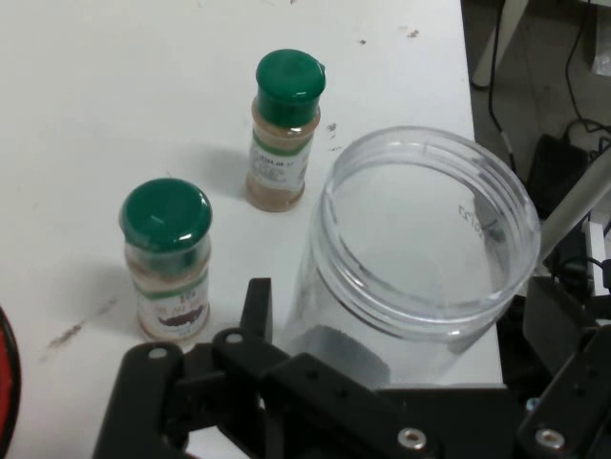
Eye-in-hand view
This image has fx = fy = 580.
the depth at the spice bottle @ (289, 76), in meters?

Approximately 0.293 m

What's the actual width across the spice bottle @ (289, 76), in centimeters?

Approximately 3.4 cm

